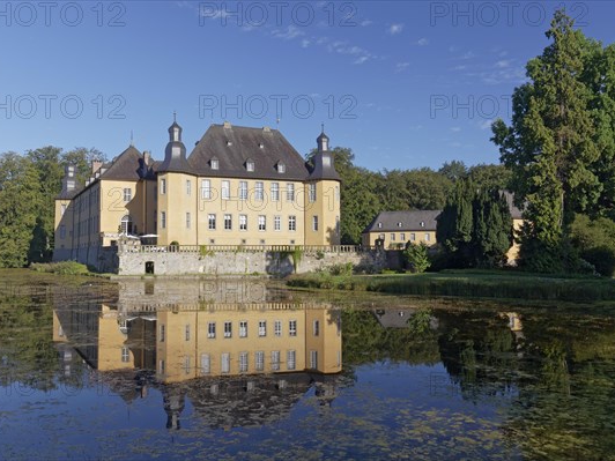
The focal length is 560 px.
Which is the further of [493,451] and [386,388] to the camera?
[386,388]

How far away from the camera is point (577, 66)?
29.7 meters

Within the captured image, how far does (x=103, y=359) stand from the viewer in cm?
1002

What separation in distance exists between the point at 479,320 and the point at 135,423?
11.4 metres

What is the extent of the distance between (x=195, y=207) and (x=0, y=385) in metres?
39.4

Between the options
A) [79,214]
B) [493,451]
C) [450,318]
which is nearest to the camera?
[493,451]

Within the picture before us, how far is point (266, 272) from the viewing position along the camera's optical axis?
142ft

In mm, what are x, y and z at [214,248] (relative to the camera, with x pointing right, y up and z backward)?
(-7193, -1431, -43280)

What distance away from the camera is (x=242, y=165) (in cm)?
4927

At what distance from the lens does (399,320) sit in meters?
15.9

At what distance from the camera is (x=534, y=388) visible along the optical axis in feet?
26.4

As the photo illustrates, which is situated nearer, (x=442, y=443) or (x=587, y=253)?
(x=442, y=443)

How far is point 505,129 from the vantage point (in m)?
33.4

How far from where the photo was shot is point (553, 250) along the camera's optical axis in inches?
1135

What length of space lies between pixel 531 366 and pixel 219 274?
1350 inches

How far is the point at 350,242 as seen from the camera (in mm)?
60401

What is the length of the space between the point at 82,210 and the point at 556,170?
46946 millimetres

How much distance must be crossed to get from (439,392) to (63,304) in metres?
16.1

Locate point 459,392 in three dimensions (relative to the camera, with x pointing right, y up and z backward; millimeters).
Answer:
(2153, -2292, -7896)

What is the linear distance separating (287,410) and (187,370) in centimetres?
282

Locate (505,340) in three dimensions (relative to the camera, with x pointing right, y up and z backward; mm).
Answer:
(4376, -2424, -12300)

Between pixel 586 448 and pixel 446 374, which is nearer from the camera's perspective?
pixel 586 448

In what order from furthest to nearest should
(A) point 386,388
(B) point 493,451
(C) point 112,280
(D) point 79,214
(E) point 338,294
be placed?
(D) point 79,214 → (C) point 112,280 → (E) point 338,294 → (A) point 386,388 → (B) point 493,451
